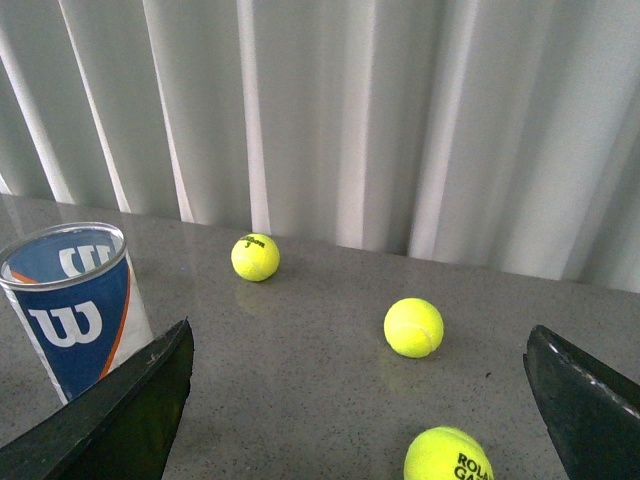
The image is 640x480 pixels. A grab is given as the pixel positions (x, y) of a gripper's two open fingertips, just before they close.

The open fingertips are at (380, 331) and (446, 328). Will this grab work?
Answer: Yes

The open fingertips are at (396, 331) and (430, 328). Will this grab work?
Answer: No

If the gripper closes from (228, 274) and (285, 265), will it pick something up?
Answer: No

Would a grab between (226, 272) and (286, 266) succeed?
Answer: No

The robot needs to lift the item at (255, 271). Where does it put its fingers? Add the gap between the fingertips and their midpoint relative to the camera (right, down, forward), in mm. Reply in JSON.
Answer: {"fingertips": [[225, 260], [285, 256]], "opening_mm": 87, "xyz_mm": [-95, 20, 586]}

